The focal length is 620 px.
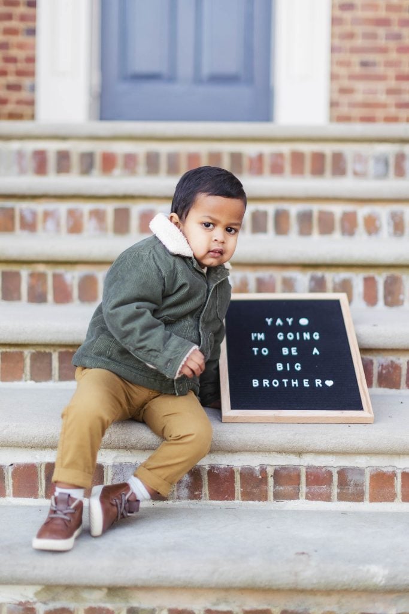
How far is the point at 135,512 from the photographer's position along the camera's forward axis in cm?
159

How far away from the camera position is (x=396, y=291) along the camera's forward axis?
7.68ft

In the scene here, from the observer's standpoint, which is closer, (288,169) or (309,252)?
(309,252)

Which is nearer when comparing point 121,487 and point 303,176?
point 121,487

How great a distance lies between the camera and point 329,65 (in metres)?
3.80

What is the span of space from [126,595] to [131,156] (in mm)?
1930

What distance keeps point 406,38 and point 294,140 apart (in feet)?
5.09

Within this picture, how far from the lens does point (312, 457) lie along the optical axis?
168 centimetres

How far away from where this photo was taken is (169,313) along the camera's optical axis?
171cm

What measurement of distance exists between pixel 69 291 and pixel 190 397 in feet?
2.80

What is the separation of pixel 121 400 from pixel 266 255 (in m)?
0.93

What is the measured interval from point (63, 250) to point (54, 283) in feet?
0.44

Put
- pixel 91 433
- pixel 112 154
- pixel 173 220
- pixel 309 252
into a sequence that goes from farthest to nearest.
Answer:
pixel 112 154, pixel 309 252, pixel 173 220, pixel 91 433

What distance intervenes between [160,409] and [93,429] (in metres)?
0.23

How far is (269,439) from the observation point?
1655mm

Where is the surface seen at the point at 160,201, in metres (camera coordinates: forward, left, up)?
(2.53, 0.18, 0.43)

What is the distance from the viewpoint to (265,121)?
3979 mm

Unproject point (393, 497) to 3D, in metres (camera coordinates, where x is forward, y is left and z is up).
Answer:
(1.68, -0.51, -0.52)

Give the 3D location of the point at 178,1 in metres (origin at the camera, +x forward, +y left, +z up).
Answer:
(3.89, 0.17, 1.93)

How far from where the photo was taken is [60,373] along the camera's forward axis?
2.01m

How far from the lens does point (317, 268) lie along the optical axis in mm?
2348

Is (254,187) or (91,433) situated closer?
(91,433)

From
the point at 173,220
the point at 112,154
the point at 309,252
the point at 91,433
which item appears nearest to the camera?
the point at 91,433
